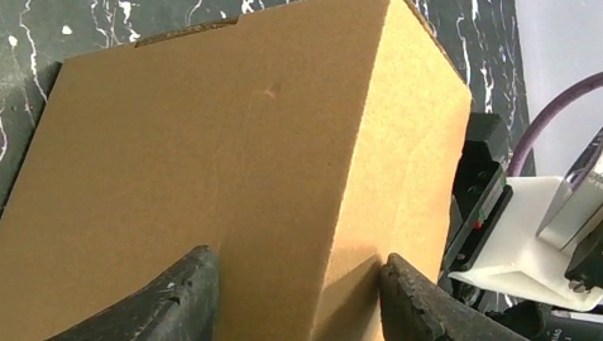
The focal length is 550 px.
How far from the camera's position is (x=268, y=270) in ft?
0.441

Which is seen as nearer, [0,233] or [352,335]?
[352,335]

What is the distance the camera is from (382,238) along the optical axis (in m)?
0.143

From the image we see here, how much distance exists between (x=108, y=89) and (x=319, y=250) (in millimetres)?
133

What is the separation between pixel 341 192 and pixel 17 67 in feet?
0.640

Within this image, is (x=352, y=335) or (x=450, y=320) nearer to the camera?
(x=450, y=320)

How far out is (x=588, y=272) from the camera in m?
0.172

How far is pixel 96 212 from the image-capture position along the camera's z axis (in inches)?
7.53

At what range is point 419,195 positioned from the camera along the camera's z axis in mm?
156

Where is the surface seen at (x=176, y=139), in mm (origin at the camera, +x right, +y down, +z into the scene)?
(-40, -10, 177)

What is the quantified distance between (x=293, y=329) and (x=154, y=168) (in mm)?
81

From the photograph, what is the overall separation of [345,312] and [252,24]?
3.70 inches

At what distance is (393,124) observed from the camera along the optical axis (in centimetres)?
14.4

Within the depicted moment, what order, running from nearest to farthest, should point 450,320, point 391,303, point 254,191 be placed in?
point 450,320
point 391,303
point 254,191

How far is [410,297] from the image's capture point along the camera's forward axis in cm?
10.9

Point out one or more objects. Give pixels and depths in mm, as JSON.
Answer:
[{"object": "box", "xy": [210, 142], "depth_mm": 166}]

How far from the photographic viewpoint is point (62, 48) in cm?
27.0

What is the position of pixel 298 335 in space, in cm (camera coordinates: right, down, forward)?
(-0.1, 3.8, 12.3)
